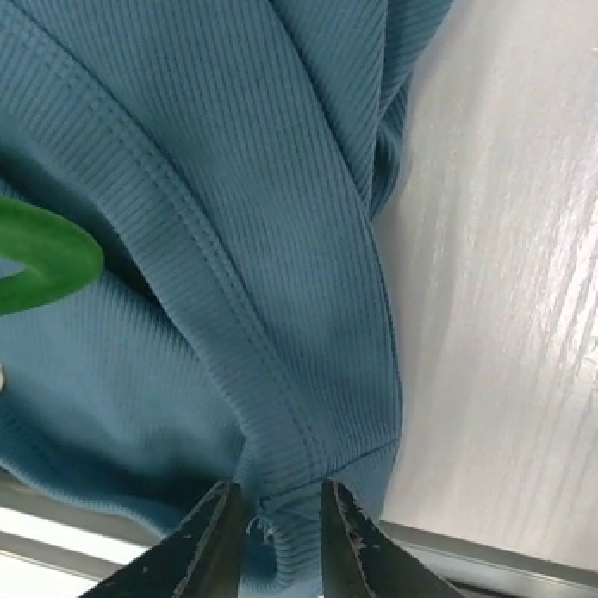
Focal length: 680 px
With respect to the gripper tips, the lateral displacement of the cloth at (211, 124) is 1.3 centimeters to the left.
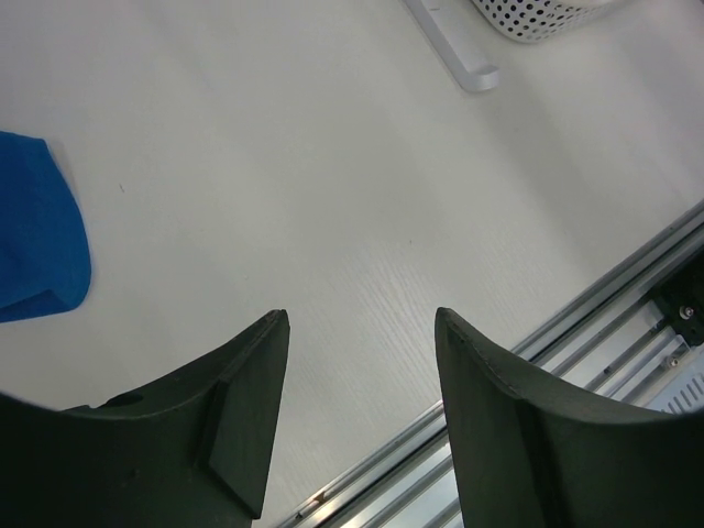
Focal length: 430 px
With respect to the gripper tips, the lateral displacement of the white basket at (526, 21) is 16.6 centimeters to the right.
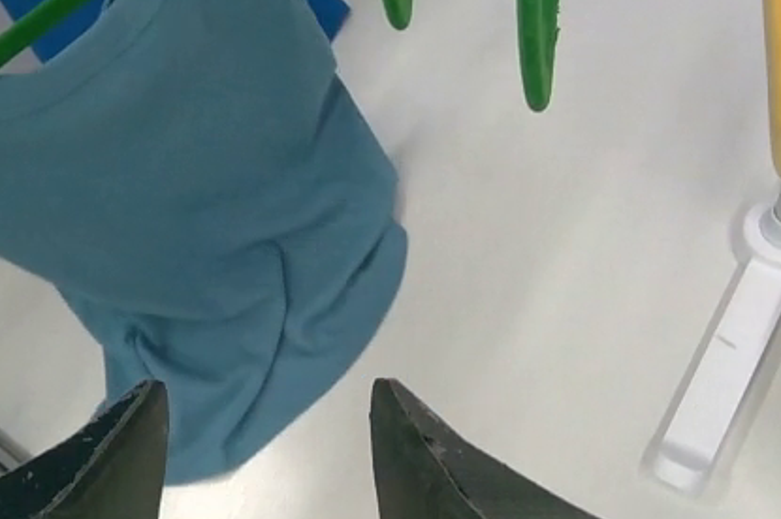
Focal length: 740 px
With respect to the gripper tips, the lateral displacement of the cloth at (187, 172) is 5.5 centimeters to the left.
